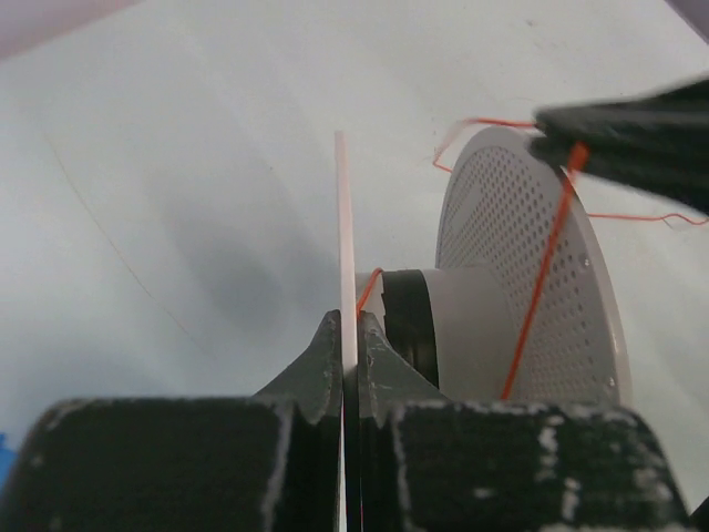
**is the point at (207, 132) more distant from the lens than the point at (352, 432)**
Yes.

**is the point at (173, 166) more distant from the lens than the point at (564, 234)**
Yes.

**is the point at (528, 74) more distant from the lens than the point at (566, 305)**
Yes.

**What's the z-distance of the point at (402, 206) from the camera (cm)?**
41.1 cm.

